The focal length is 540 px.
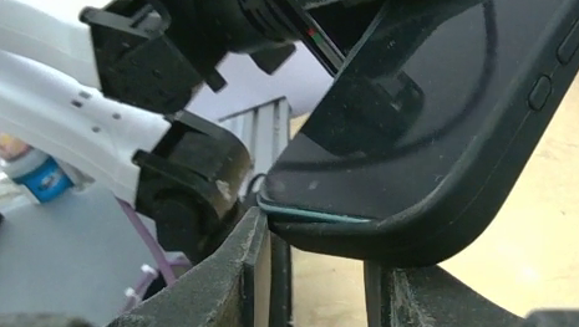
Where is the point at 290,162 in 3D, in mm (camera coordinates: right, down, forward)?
(0, 0, 140)

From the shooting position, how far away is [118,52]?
12.68 inches

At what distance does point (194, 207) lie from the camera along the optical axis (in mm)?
396

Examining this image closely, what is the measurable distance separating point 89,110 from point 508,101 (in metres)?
0.358

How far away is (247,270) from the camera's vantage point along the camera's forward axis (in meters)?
0.100

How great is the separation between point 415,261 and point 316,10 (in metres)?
0.118

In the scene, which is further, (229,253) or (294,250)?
(294,250)

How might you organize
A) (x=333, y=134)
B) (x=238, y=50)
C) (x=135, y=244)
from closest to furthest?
(x=333, y=134) < (x=238, y=50) < (x=135, y=244)

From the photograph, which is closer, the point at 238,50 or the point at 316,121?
the point at 316,121

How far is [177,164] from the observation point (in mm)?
397

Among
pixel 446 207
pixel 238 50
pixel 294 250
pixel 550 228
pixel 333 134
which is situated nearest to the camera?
pixel 446 207

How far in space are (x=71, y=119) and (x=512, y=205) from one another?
1.136 feet

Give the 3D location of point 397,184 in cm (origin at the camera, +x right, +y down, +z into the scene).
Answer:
(2.1, 0.4, 10.4)

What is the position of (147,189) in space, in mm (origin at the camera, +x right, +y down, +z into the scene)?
(-103, 19, 403)

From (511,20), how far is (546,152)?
1.276ft

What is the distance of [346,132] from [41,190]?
0.713 m

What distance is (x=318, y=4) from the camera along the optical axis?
0.613 feet

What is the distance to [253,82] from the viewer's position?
721mm

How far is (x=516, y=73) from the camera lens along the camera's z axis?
0.101 metres

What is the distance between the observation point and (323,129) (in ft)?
0.456

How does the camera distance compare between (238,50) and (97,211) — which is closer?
(238,50)

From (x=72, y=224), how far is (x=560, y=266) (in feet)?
1.835

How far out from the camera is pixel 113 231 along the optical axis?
0.636m
